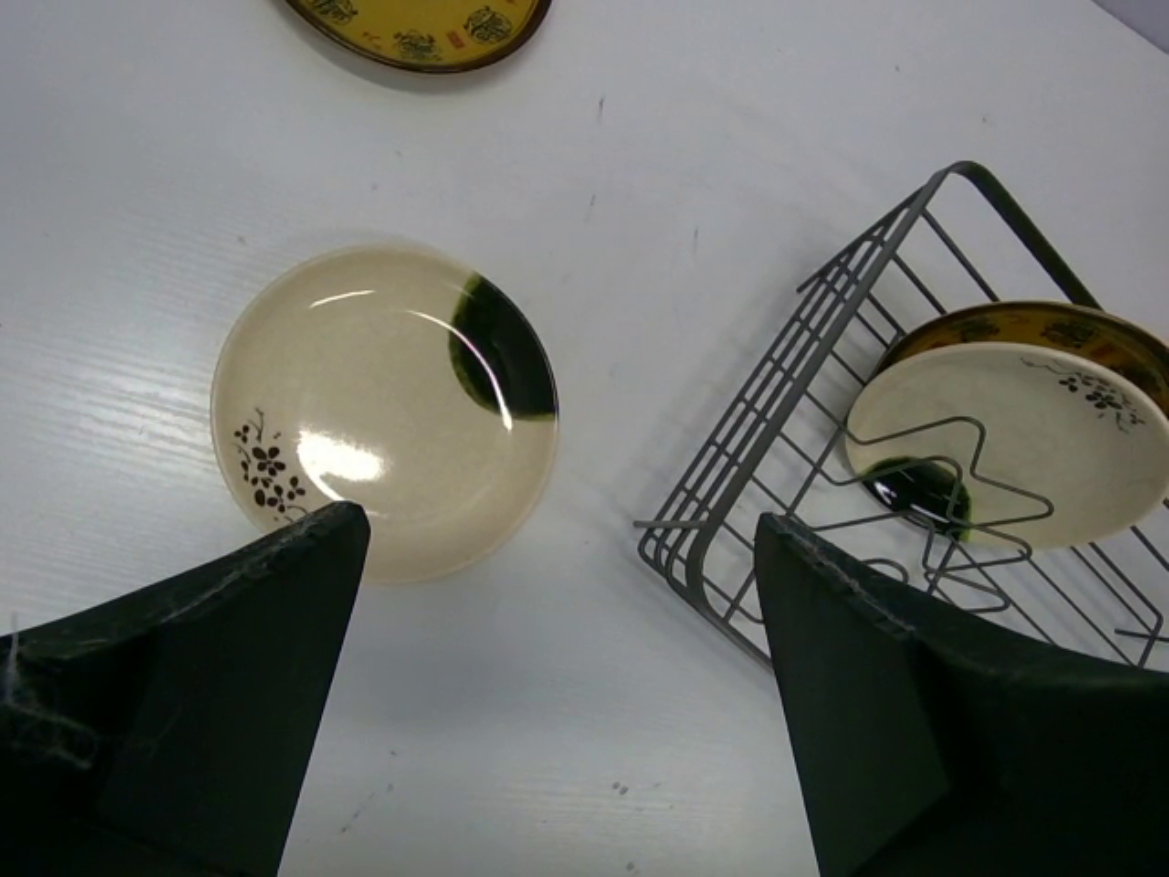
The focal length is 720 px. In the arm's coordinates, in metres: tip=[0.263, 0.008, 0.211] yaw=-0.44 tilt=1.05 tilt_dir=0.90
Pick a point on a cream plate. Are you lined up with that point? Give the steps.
Cream plate: pixel (384, 382)
Going straight down, the gripper lands at: (408, 528)
Error right in the picture ≈ -0.015 m
Error up in the picture ≈ 0.066 m
Picture right, in the arm's axes = (cos(yaw), sin(yaw)) = (cos(-0.44), sin(-0.44)) = (0.905, -0.426)
Picture up, in the arm's axes = (-sin(yaw), cos(yaw)) = (0.426, 0.905)
Move = error right × picture right + error up × picture up = -0.015 × (0.905, -0.426) + 0.066 × (0.426, 0.905) = (0.015, 0.066) m
New position = tip + move = (0.263, 0.008) + (0.015, 0.066) = (0.278, 0.074) m
Distance to move = √(0.015² + 0.066²) = 0.068 m
Lined up (within 0.02 m)? 0.068 ≥ 0.02, so no
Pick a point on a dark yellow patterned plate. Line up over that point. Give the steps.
Dark yellow patterned plate: pixel (411, 35)
Going straight down, the gripper lands at: (408, 528)
Error right in the picture ≈ -0.012 m
Error up in the picture ≈ 0.236 m
Picture right, in the arm's axes = (cos(yaw), sin(yaw)) = (cos(-0.44), sin(-0.44)) = (0.905, -0.426)
Picture up, in the arm's axes = (-sin(yaw), cos(yaw)) = (0.426, 0.905)
Move = error right × picture right + error up × picture up = -0.012 × (0.905, -0.426) + 0.236 × (0.426, 0.905) = (0.090, 0.219) m
New position = tip + move = (0.263, 0.008) + (0.090, 0.219) = (0.353, 0.227) m
Distance to move = √(0.090² + 0.219²) = 0.237 m
Already lined up (within 0.02 m)? 0.237 ≥ 0.02, so no
